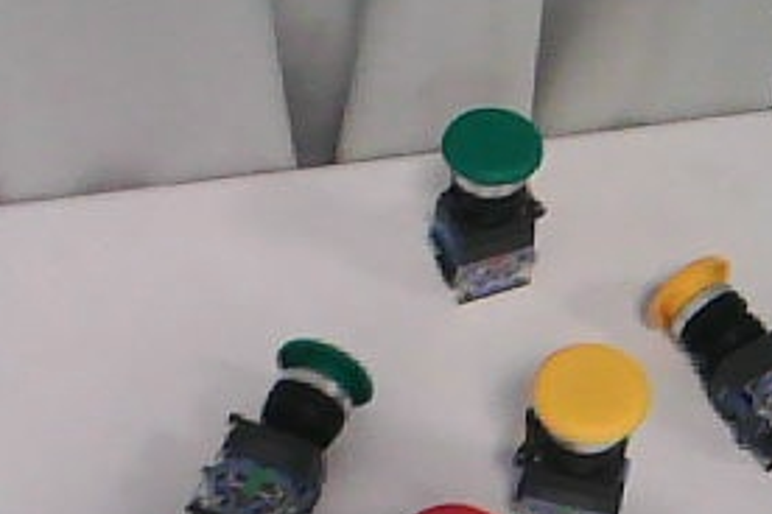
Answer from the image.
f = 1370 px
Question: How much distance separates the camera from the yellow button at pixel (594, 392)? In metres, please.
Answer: I'd estimate 0.436 metres.

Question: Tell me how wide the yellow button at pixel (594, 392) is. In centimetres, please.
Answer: Around 3.7 centimetres across.

